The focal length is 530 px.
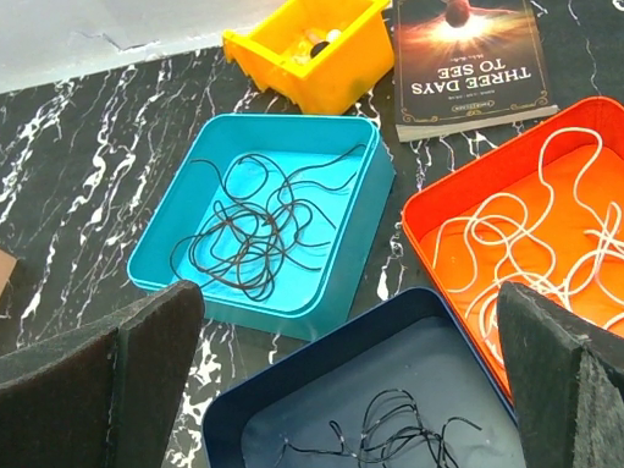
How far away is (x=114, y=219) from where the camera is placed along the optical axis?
0.59 m

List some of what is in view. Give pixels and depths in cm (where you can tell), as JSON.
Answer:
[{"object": "dark cord", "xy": [404, 445]}, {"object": "navy tray", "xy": [258, 402], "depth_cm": 39.6}]

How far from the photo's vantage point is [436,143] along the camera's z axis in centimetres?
48.2

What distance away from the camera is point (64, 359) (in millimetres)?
93

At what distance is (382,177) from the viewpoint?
0.45 metres

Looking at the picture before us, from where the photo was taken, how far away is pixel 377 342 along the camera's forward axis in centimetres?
39.6

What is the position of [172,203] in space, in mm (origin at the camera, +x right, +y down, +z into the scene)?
(-125, -28, 498)

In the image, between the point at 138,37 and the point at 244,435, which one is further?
the point at 138,37

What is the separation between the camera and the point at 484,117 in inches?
18.27

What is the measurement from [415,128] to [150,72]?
40.8 cm

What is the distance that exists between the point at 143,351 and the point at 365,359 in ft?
0.98

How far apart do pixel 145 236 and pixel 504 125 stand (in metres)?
0.33

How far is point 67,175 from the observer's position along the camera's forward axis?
667 mm

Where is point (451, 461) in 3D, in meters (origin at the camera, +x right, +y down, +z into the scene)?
(0.091, 0.148, 0.337)

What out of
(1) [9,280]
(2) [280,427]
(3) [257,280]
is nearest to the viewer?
(2) [280,427]

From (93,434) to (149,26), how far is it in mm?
728

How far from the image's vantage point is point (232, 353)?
1.470ft
